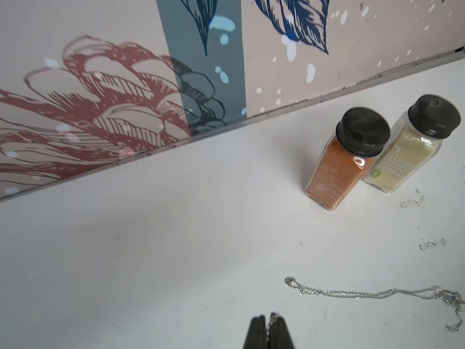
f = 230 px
Q1. Report the depth value at the orange-powder jar at (336, 170). Give it in inches. Tell me briefly.
A1. Around 9 inches.

Q2. Measure the orange-powder jar at (336, 170) to the small pendant at (376, 295), straight line. Give it in inches. Tell me briefly.
A2. Around 5 inches.

Q3. What is the true 3D distance from the white tabletop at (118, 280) to the pale-powder jar at (400, 160), in inches? Tell me briefly.
A3. About 12 inches apart.

